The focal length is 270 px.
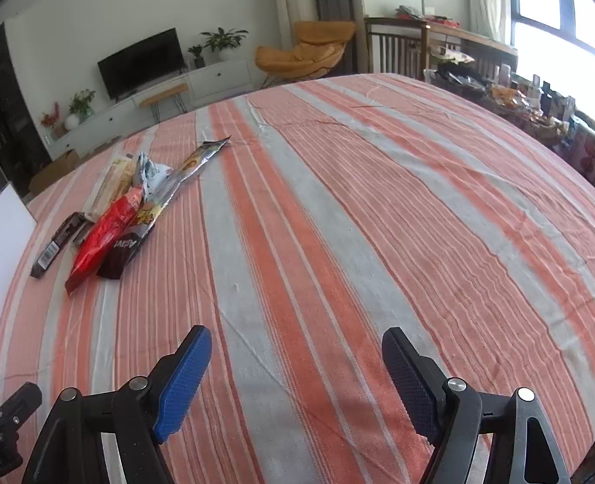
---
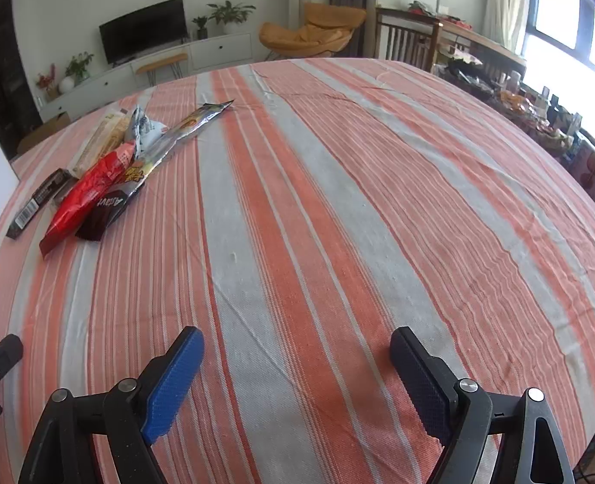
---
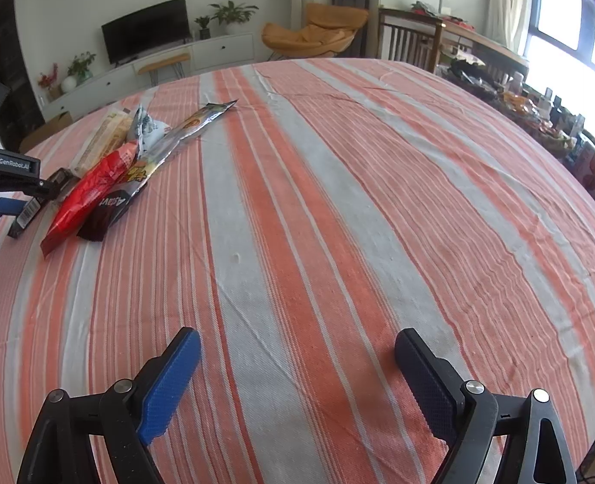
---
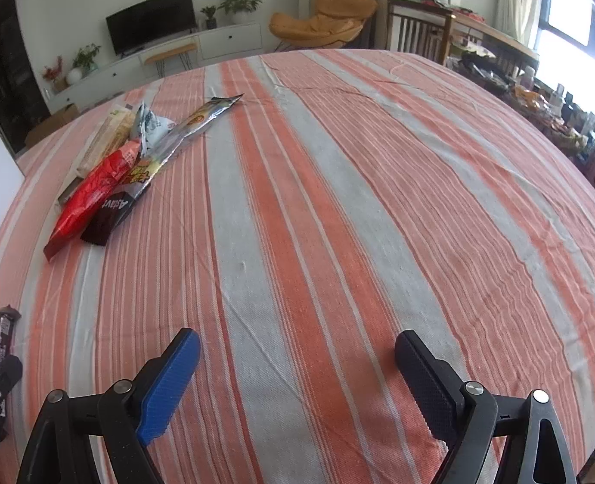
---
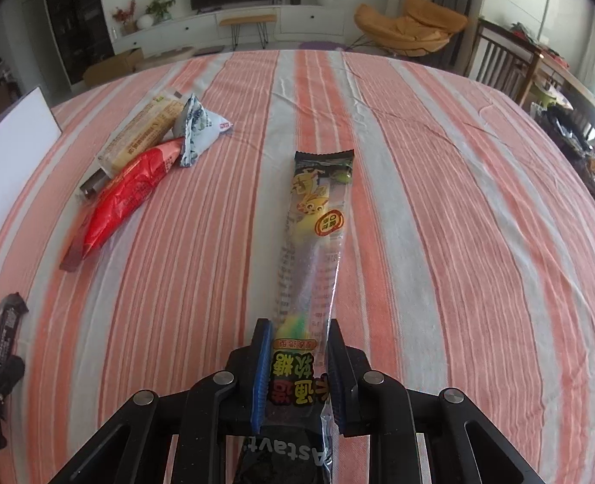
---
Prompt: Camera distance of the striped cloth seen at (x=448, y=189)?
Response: 0.188 m.

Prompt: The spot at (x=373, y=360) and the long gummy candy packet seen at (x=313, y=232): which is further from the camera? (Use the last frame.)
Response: The long gummy candy packet seen at (x=313, y=232).

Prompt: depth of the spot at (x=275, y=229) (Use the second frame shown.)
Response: 0.158 m.

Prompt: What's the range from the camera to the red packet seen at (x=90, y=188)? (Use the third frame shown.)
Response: 0.164 m.

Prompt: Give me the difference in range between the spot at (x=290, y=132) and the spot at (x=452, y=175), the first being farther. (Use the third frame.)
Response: 0.038 m.

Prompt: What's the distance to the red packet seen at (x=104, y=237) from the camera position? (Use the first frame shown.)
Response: 0.194 m.

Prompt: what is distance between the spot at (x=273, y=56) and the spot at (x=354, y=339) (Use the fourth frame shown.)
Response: 0.513 m.

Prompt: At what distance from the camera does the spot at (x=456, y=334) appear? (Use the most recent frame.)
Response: 0.124 m.

